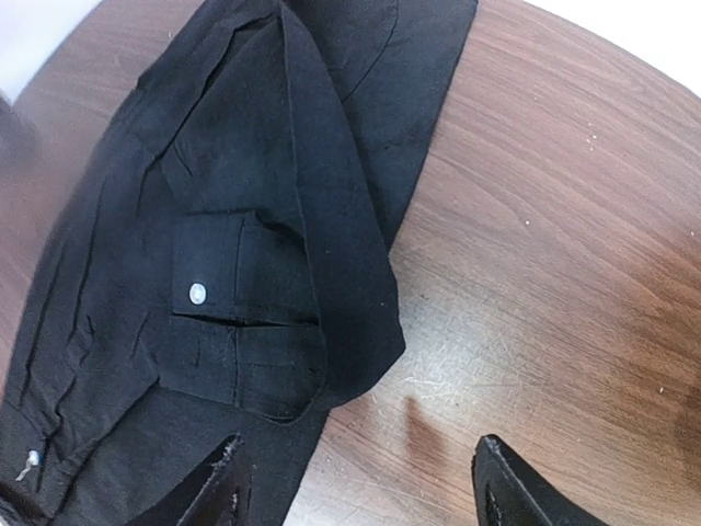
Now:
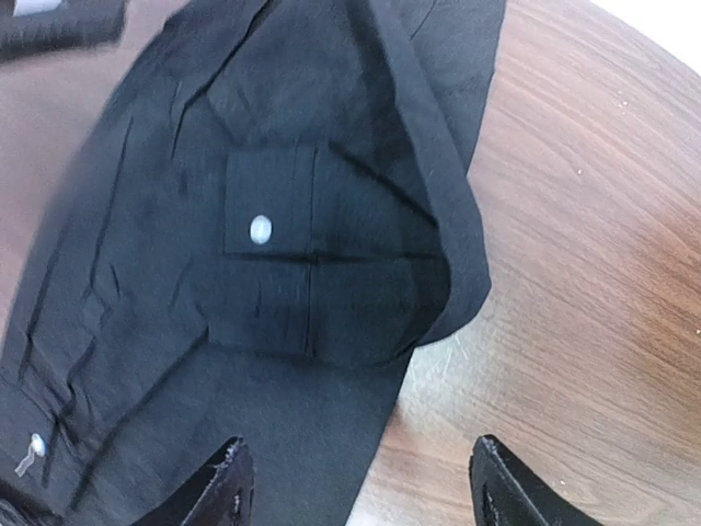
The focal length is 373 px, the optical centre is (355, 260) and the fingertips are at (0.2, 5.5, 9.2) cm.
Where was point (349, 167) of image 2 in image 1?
[271, 236]
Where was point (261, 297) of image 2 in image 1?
[199, 352]
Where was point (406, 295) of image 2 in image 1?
[316, 359]
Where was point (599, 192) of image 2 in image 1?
[549, 243]
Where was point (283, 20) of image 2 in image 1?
[227, 84]
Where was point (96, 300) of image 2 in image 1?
[78, 344]
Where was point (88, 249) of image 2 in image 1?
[71, 299]
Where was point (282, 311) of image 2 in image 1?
[215, 366]
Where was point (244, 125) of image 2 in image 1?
[190, 192]
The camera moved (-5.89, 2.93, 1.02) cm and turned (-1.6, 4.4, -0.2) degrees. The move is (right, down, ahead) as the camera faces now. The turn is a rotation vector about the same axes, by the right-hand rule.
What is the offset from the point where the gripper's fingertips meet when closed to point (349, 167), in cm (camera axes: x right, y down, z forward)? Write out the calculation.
Match in image 1: (271, 236)
Lens distortion: small
Corrected for the turn = (271, 236) rotated by (1.6, -4.4, 0.2) degrees = (240, 225)
Parallax in x = 240 - 349 = -109 px
Pixels from centre = 240 - 355 = -115 px
Depth = (focal length * move right - pixels from centre * move ahead) / parallax = (373 * (-5.89) - (-115) * 1.02) / (-109) = (-2196.97 - (-117.3)) / (-109) = -2079.67 / (-109) = 19.1 cm
Right of the camera = (x - centre x) * depth / focal length = (349 - 355) * 19.1 / 373 = -0.3 cm
Down from the camera = (y - centre y) * depth / focal length = (167 - 260) * 19.1 / 373 = -4.8 cm
From the fingertips = (right, down, depth) - fingertips = (-0.3, -4.8, 19.1) - (0.2, 5.5, 9.2) = (-0.5, -10.3, 9.9) cm
Between the fingers? no
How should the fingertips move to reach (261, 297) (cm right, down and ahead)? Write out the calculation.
Match in image 1: (199, 352)
Lens distortion: too large to triangulate
Estimated depth: about 18.4 cm
Right of the camera: about -4.8 cm
Down from the camera: about 1.9 cm
From the fingertips = (right, down, depth) - fingertips = (-4.8, 1.9, 18.4) - (0.2, 5.5, 9.2) = (-5.0, -3.6, 9.2) cm
Between the fingers? no
